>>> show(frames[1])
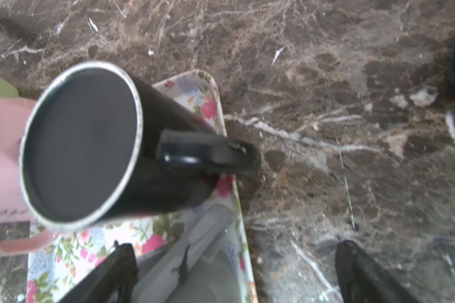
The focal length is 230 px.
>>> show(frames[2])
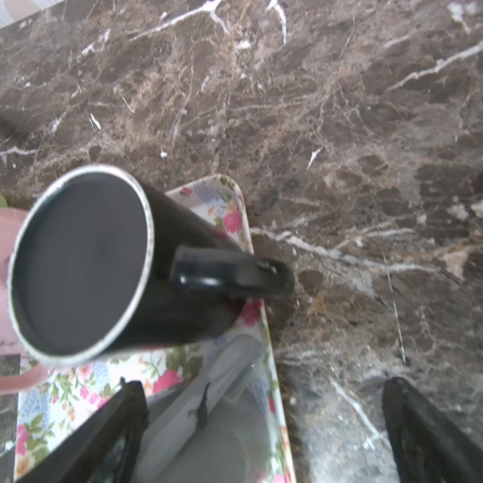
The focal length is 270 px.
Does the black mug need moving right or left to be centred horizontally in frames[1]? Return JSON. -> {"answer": "right"}
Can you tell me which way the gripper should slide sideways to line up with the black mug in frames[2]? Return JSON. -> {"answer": "left"}
